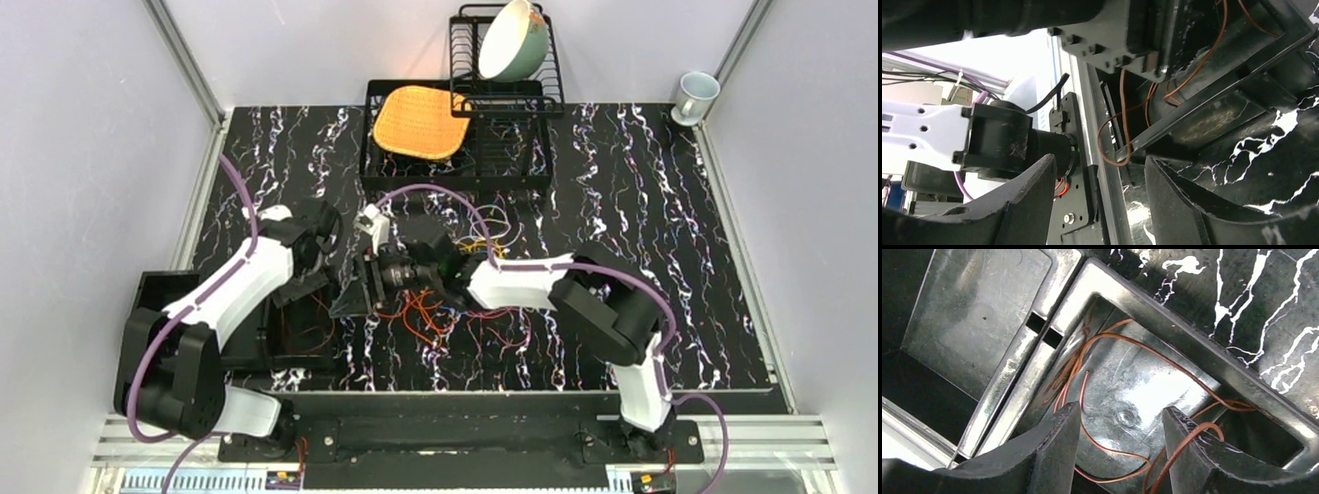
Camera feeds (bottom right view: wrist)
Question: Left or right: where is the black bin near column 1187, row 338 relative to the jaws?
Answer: Pretty sure it's right.

